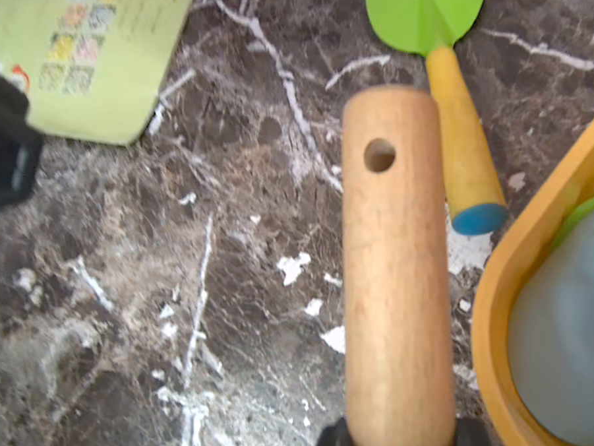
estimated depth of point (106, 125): 32.0 cm
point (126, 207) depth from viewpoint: 30.1 cm
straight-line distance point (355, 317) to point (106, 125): 27.6 cm
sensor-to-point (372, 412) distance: 8.5 cm
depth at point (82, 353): 28.4 cm
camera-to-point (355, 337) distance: 9.0 cm
